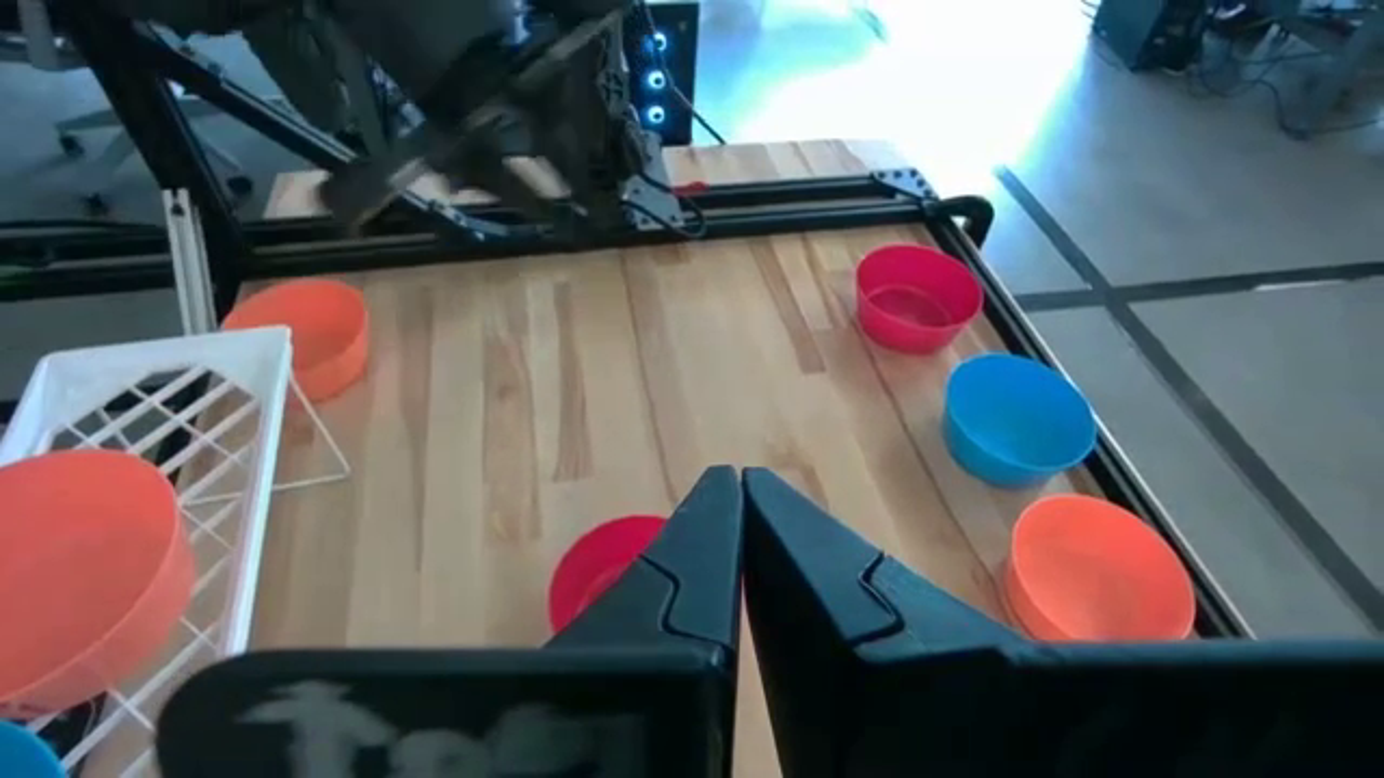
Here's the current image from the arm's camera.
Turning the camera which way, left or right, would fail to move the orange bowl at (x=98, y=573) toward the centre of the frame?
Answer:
right
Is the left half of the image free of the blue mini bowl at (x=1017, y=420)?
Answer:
yes
